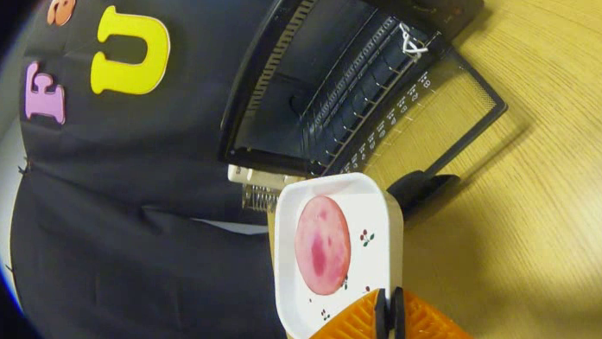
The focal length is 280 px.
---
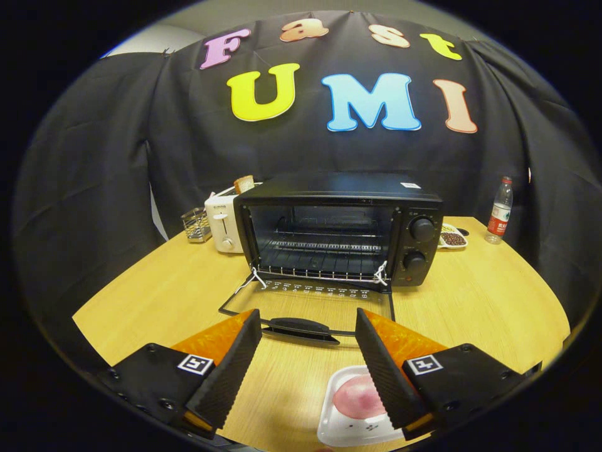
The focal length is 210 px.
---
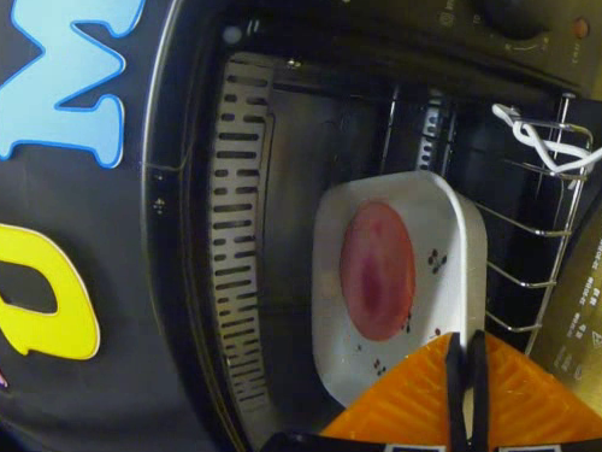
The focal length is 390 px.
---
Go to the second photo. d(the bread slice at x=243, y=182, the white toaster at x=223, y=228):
17.8 cm
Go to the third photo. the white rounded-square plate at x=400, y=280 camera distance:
19.4 cm
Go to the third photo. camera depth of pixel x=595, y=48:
12.0 cm
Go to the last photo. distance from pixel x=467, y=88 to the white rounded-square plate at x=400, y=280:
11.2 cm
